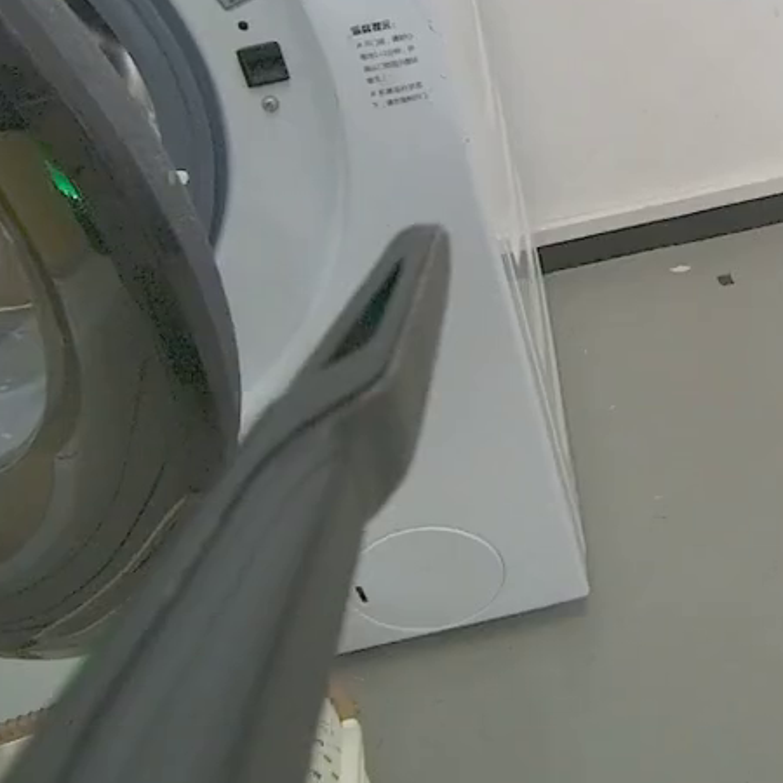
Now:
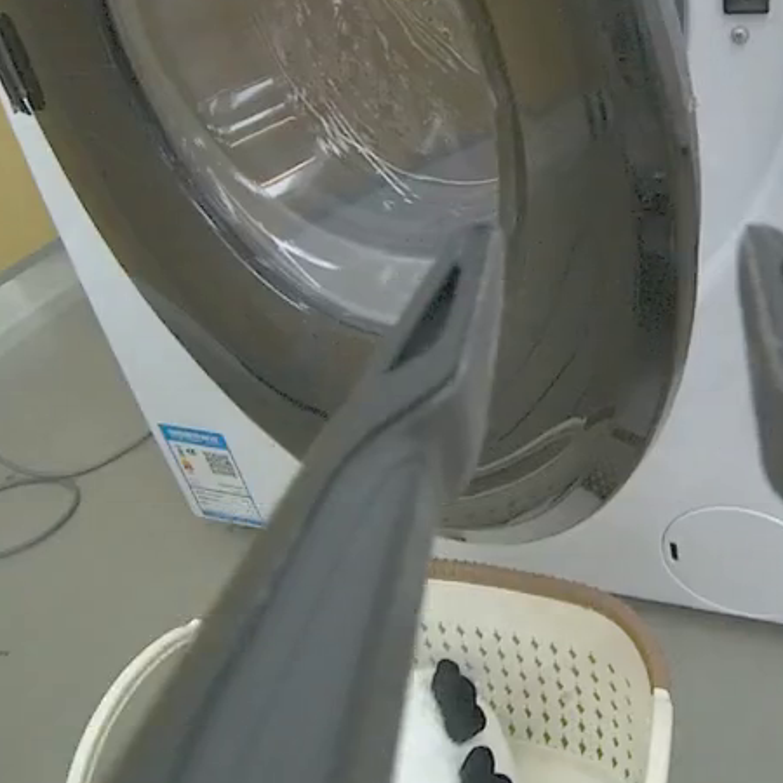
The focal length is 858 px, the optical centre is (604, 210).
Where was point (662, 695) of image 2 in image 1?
[349, 724]
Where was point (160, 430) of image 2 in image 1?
out of view
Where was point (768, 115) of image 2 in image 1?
[318, 169]
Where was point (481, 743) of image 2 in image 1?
out of view
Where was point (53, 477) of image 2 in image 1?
out of view
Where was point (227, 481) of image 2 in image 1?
out of view
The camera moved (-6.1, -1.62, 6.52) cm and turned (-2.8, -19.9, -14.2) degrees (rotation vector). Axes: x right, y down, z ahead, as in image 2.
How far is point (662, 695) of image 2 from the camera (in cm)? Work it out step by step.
Same point in image 1: (349, 724)
Lens distortion: small
Corrected for the turn = (349, 724) rotated by (2.8, 19.9, 14.2) degrees = (551, 604)
Disparity in x = 551 - 662 = -111 px
Pixels from centre = 551 - 604 = -53 px
Depth = (focal length * move right - pixels from centre * move ahead) / disparity = (858 * (-6.1) - (-53) * 6.52) / (-111) = (-5233.8 - (-345.56)) / (-111) = -4888.24 / (-111) = 44.0 cm
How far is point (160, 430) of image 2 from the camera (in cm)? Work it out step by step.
Same point in image 1: out of view, so can't triangulate
Depth by eye ~ 72.6 cm
